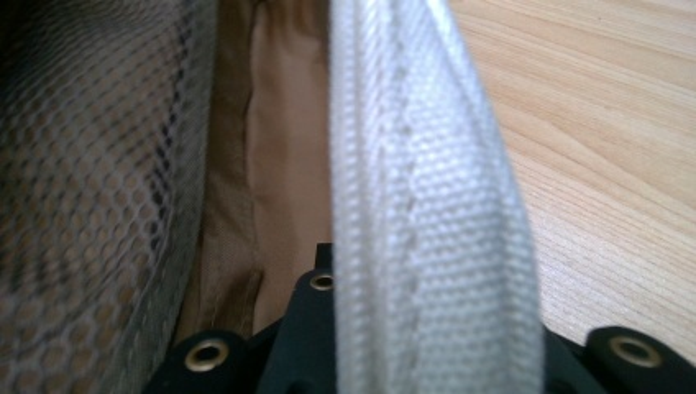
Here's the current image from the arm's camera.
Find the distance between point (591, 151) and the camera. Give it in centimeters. The depth is 14.8 centimeters.
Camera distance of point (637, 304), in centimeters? Point (637, 304) sits about 12.0 centimeters away.
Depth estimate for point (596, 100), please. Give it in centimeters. Roughly 16.0 centimeters.
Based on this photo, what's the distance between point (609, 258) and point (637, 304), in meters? Around 0.017 meters, point to point.
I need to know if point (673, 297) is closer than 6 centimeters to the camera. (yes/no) no
